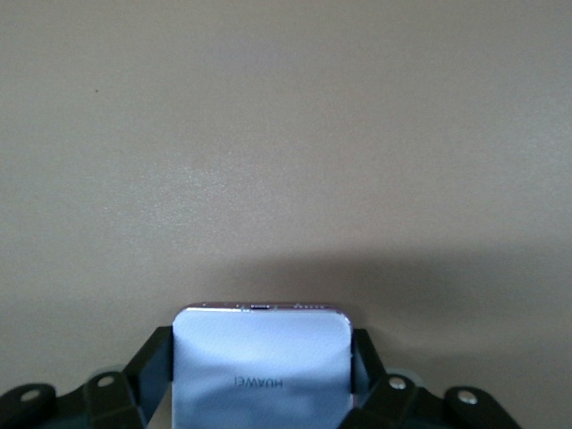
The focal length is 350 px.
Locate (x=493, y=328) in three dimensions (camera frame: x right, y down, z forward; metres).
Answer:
(0.092, 0.050, 0.153)

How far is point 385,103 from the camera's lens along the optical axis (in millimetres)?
161

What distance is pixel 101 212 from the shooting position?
0.540ft

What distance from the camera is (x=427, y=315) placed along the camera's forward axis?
0.509ft

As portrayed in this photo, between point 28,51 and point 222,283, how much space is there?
5.95 inches

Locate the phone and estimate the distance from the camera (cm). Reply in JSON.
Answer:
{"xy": [260, 368], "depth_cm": 13.8}

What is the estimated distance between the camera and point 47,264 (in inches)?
6.48

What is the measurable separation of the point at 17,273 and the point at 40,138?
0.218ft

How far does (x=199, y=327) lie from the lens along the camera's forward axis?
0.461 feet

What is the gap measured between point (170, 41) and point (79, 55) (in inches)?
1.81

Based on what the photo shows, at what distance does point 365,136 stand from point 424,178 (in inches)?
1.31

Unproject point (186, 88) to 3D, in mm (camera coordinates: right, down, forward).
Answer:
(-49, -61, 166)

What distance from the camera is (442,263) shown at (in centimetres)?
15.6

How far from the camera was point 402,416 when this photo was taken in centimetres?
9.4

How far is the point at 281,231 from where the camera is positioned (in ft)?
0.526
